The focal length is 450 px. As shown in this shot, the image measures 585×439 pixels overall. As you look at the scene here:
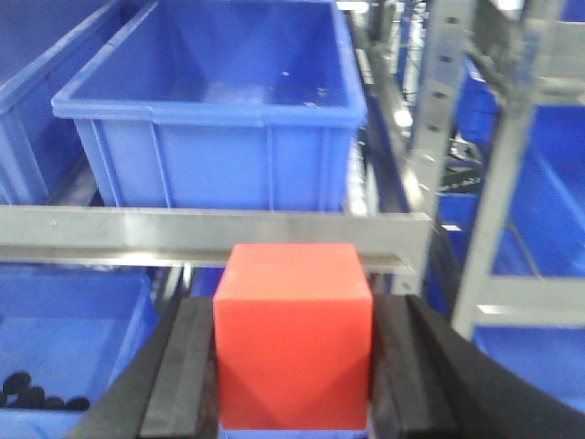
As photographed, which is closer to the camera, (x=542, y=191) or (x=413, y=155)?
(x=413, y=155)

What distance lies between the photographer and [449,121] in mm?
670

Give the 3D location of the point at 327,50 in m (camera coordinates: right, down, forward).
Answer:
(0.069, -0.292, 0.879)

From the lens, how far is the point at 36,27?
0.888 meters

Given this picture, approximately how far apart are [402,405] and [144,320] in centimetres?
98.2

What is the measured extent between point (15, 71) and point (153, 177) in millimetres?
573

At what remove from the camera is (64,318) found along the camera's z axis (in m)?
1.148

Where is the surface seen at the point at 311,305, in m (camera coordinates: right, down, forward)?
(0.004, 0.021, 0.094)

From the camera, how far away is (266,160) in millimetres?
560

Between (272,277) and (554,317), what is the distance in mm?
783

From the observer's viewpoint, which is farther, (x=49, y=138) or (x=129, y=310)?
(x=129, y=310)

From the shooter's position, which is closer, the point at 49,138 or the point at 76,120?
the point at 76,120

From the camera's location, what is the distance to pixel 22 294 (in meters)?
1.093

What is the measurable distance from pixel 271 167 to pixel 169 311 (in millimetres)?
462

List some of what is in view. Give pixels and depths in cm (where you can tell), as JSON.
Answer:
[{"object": "upper-tier bin", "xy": [219, 101]}, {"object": "long steel rail", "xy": [209, 229], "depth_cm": 61.1}, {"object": "red block", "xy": [293, 352], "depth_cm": 9.8}]

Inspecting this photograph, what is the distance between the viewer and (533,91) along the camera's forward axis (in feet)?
1.932

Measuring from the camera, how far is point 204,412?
81mm

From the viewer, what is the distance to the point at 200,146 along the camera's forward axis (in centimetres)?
55.2
